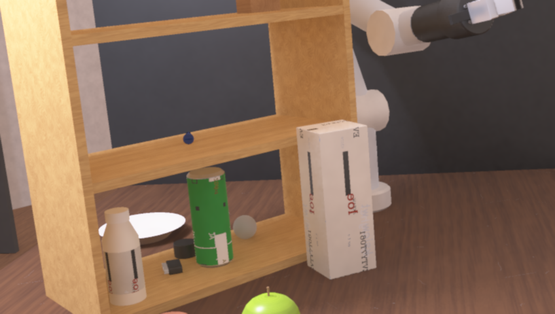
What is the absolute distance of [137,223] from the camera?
4.409 feet

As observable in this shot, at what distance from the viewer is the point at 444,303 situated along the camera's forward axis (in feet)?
3.045

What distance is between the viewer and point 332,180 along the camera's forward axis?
3.323ft

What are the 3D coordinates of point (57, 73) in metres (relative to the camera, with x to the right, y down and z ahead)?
(-0.250, -0.095, 0.884)

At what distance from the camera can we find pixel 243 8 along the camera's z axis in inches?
44.47

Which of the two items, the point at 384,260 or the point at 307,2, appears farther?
the point at 307,2

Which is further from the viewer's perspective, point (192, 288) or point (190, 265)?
point (190, 265)

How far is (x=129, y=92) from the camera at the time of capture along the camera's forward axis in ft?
5.328

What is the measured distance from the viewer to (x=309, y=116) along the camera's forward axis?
3.981 feet

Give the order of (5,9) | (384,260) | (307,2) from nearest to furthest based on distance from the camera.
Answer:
(5,9), (384,260), (307,2)

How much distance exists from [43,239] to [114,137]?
640mm

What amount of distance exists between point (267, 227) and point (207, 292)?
0.252 metres

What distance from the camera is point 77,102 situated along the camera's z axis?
0.876 m

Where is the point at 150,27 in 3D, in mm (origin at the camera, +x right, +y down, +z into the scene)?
(-150, -154, 922)

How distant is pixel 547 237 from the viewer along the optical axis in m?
1.122

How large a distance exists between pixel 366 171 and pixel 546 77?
0.606 meters

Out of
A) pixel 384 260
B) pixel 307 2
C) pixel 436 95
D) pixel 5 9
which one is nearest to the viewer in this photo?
pixel 5 9

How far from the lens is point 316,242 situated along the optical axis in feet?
3.462

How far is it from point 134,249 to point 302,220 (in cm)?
37.1

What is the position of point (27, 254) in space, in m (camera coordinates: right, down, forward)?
(-0.405, 0.158, 1.261)

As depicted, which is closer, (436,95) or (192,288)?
(192,288)

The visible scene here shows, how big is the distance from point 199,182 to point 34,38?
0.940 ft

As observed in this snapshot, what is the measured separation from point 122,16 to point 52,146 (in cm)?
70.8
